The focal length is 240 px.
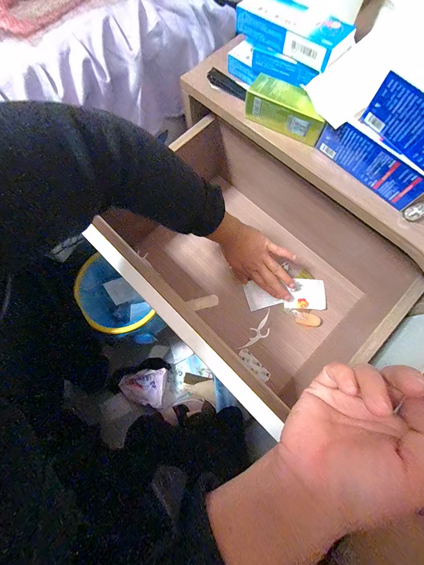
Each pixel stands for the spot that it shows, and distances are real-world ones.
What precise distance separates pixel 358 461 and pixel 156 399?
0.606 metres

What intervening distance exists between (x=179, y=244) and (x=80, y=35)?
0.331 m

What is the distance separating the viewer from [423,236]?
0.926ft

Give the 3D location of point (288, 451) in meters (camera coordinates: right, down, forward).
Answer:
(0.052, 0.115, 0.162)

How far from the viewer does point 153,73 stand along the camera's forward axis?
1.210ft

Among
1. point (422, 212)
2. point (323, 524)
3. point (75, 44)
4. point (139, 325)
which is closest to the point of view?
point (323, 524)

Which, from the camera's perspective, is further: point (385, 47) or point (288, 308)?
point (288, 308)

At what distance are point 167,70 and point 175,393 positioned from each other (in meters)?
0.728

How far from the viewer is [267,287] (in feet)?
1.486

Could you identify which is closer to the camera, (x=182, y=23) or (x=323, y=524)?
(x=323, y=524)

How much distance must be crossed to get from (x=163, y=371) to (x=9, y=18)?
0.688 meters

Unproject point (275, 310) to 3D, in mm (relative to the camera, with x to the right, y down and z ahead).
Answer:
(124, 55, 466)

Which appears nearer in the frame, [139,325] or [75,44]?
[75,44]

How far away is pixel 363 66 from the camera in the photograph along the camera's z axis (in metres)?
0.288

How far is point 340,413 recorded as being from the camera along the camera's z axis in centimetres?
18.2

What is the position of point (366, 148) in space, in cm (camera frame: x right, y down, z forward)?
(18.0, -15.6, 27.6)

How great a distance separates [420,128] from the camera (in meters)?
0.230

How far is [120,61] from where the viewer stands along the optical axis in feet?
1.097

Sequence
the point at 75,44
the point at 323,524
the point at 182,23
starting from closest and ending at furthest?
the point at 323,524 → the point at 75,44 → the point at 182,23

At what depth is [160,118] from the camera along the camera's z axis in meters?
0.431

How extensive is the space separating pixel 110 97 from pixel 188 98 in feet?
0.403

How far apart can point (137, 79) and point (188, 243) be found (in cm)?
27.6

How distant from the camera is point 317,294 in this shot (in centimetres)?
47.0
